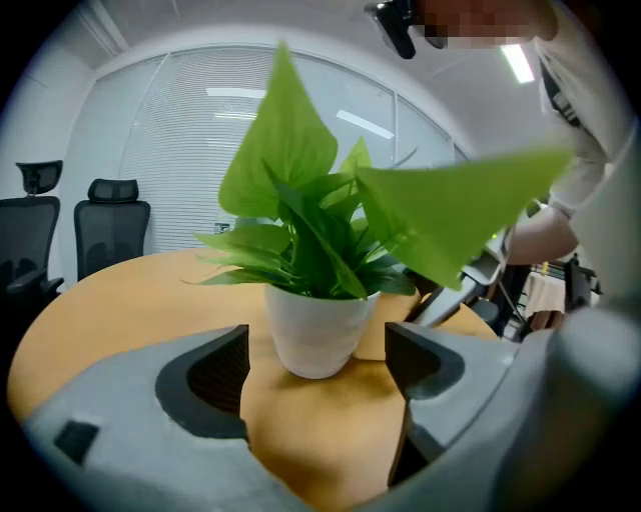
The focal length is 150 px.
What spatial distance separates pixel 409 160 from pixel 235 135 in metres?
1.526

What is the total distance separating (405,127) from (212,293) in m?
1.971

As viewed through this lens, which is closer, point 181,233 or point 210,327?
point 210,327

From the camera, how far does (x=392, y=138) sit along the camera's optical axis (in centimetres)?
113.9

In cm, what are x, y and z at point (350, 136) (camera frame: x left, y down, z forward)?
(-23.2, -93.9, 102.3)

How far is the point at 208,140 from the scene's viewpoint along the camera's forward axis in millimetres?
735

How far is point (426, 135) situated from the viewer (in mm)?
1273

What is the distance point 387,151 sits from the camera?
1.142 metres

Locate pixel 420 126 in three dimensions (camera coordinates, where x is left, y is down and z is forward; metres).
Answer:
(-1.126, -1.448, 1.229)

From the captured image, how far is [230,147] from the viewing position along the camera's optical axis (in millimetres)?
797

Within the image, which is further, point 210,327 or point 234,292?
point 234,292

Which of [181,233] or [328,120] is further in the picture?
[328,120]

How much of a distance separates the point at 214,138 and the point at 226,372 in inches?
49.99

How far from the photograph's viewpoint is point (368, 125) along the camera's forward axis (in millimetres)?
1050

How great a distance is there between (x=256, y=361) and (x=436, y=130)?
257.2cm

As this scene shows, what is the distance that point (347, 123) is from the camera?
3.263 ft

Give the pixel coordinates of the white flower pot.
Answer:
(317, 335)

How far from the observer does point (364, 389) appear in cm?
12.9
